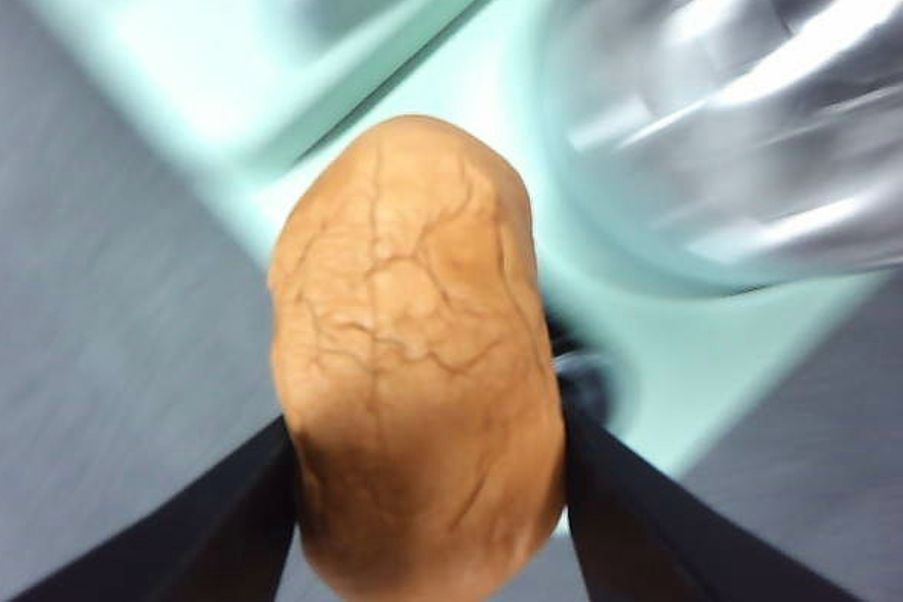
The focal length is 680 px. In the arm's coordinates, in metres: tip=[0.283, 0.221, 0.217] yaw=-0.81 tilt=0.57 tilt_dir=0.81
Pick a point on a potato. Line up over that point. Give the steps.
Potato: pixel (413, 375)
Going straight down, the gripper lands at: (433, 432)
Gap right in the picture ≈ -0.004 m
Gap up in the picture ≈ 0.009 m
Picture right, in the arm's axes = (cos(yaw), sin(yaw)) = (cos(-0.81), sin(-0.81)) = (0.689, -0.724)
Picture up, in the arm's axes = (-sin(yaw), cos(yaw)) = (0.724, 0.689)
Move = gap right * picture right + gap up * picture up = -0.004 * (0.689, -0.724) + 0.009 * (0.724, 0.689) = (0.004, 0.009) m
Target = tip + move = (0.283, 0.221) + (0.004, 0.009) = (0.287, 0.230) m
Length of the move = sqrt(0.004^2 + 0.009^2) = 0.010 m
Lined up before the move (within 0.02 m)? 0.010 < 0.02, so yes
